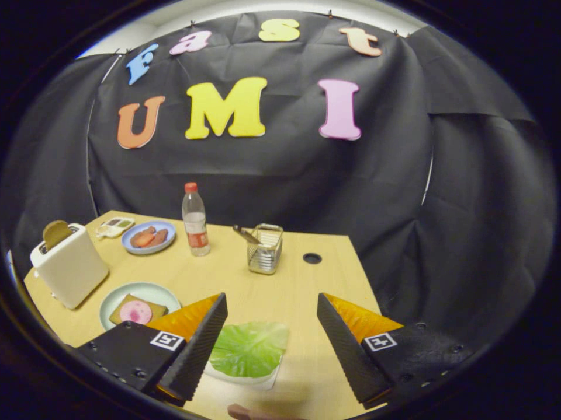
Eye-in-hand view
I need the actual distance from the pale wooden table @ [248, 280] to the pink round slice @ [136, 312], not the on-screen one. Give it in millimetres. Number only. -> 289
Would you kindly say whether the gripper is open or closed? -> It is open.
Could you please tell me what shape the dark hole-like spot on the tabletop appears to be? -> It looks like an oval or a circle seen at an angle.
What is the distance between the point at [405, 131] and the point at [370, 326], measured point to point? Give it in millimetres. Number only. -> 833
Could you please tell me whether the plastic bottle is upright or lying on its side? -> Standing upright.
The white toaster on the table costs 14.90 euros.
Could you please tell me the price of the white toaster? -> 14.90 euros.
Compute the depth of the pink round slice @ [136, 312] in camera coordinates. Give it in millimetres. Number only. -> 230
